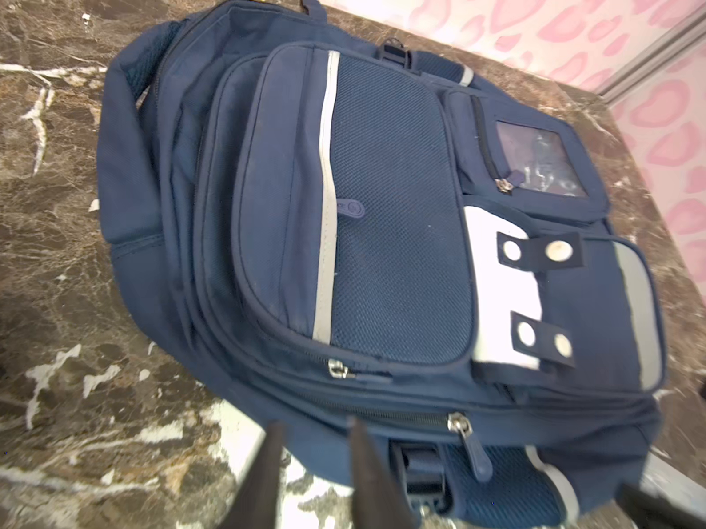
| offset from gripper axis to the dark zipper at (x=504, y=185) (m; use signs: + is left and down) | (-0.159, -0.033) |
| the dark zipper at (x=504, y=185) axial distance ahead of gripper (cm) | 18.3 |
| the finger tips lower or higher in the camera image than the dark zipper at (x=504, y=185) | lower |
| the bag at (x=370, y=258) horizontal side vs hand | right |
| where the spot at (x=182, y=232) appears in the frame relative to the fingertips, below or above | above |
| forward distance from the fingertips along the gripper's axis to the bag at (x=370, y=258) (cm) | 10.5 |
